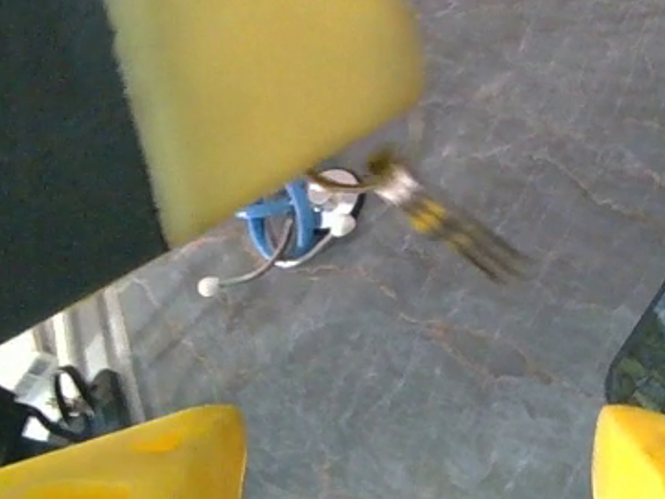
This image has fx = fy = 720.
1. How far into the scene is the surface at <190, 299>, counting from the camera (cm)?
That's 51.6 centimeters.
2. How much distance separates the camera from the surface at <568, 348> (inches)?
It's 11.8 inches away.
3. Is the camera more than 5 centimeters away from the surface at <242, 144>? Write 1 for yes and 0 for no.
1
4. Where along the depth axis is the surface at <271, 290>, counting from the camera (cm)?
Roughly 45.7 centimeters.
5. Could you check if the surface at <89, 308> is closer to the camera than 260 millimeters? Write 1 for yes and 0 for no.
0
